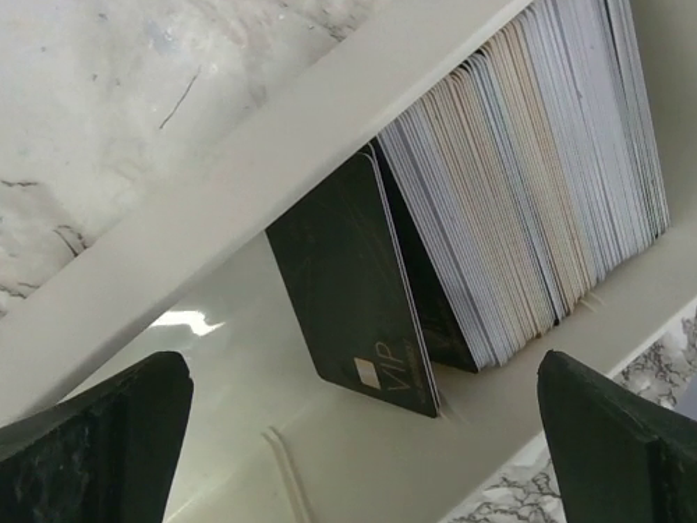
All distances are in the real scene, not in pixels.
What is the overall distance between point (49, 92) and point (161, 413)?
93 millimetres

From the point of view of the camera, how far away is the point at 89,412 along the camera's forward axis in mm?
104

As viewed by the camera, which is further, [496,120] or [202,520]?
[202,520]

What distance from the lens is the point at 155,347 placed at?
0.654 feet

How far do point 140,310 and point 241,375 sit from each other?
0.312 feet

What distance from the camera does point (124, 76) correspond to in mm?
170

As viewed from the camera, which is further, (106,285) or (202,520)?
(202,520)

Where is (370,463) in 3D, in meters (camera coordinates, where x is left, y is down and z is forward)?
(-0.007, 0.063, 0.185)

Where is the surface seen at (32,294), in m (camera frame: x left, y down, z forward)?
(0.088, 0.009, 0.172)

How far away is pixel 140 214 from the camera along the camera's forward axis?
177mm

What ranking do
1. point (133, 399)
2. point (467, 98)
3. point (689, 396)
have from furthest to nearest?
1. point (689, 396)
2. point (467, 98)
3. point (133, 399)

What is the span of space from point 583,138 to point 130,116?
12.4 centimetres

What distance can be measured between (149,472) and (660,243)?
0.504ft

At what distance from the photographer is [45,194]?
0.173 m

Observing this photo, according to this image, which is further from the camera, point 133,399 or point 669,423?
point 133,399

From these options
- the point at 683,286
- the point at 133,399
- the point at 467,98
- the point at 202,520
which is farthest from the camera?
the point at 202,520

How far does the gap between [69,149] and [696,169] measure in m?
0.178

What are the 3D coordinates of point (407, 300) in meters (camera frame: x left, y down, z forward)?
(-0.015, 0.010, 0.154)

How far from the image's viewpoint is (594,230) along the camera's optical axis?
17.0 centimetres

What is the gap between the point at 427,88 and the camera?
0.407 feet

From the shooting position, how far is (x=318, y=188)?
16.0 cm

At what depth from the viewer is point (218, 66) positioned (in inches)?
6.96

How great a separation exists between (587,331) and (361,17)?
11.5cm
